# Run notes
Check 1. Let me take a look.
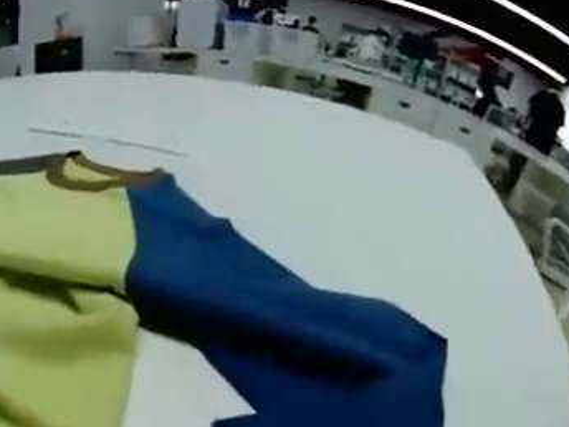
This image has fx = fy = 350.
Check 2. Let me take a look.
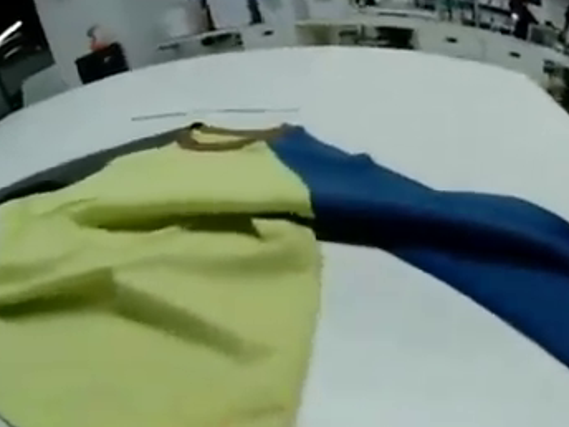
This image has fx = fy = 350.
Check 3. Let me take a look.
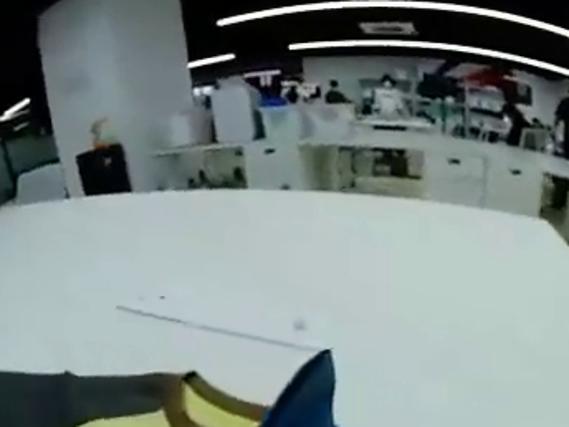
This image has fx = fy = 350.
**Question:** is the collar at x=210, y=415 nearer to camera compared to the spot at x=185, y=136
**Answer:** Yes

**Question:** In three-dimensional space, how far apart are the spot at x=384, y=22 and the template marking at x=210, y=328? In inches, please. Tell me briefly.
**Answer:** About 248.9 inches.

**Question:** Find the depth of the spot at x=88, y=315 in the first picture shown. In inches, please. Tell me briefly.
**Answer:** Looks like 6.0 inches.

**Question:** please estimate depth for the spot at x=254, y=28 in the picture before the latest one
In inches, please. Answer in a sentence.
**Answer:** The spot at x=254, y=28 in the picture before the latest one sits about 86.1 inches away.

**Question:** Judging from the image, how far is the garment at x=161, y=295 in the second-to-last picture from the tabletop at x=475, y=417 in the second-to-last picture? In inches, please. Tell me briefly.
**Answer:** Roughly 6.8 inches in a straight line.

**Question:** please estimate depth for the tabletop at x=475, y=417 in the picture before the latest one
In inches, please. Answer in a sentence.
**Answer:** It's roughly 4.7 inches from the lens.

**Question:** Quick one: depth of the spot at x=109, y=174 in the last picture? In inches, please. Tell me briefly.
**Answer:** 98.3 inches or so.

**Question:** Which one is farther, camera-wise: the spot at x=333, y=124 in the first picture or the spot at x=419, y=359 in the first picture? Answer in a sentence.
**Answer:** I'd go with the spot at x=333, y=124 in the first picture.

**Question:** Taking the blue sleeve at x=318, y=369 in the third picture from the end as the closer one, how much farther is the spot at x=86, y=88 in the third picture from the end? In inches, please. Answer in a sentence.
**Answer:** The spot at x=86, y=88 in the third picture from the end is 22.6 inches farther back.

